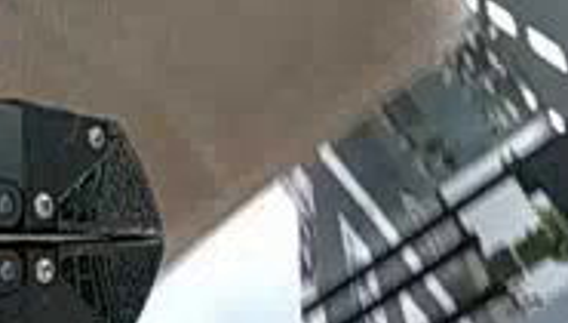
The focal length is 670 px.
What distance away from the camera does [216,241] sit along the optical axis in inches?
24.76

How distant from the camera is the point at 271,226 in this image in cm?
77.1

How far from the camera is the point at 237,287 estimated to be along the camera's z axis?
1.969ft

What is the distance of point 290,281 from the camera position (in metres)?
0.71

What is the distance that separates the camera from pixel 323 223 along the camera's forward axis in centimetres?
439.3

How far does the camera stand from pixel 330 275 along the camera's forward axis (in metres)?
3.82

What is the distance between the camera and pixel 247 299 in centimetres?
59.9
